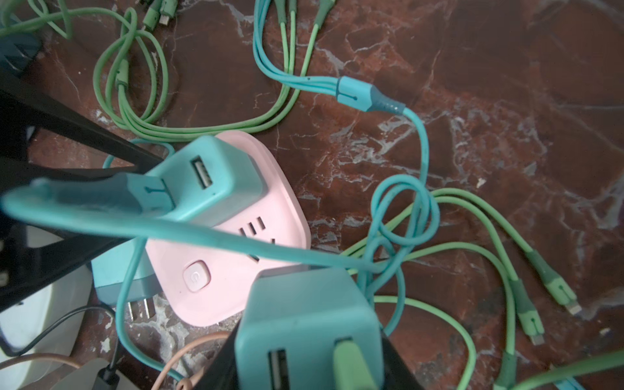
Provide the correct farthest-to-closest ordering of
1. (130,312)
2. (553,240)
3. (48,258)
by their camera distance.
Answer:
(130,312) → (553,240) → (48,258)

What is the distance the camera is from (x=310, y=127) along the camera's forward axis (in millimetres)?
161

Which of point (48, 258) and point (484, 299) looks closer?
point (48, 258)

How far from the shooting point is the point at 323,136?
159mm

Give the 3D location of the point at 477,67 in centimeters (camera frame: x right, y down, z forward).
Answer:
(11.6, -8.0, 14.6)

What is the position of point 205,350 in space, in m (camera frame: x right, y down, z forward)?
(-0.073, 0.107, 0.163)

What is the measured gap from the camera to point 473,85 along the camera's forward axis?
14.6cm

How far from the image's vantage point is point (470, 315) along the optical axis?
13.8 cm

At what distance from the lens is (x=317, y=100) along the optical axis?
0.530ft

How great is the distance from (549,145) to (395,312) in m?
0.14

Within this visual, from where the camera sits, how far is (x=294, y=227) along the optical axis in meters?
0.13

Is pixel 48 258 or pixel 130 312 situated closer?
pixel 48 258

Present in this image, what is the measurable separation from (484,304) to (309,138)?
15.1 cm

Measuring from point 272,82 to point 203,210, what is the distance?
0.390 feet

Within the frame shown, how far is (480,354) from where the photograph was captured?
136 millimetres

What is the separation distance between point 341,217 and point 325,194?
0.062 feet

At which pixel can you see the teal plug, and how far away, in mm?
(304, 320), 58 mm

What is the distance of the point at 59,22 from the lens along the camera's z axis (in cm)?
20.4
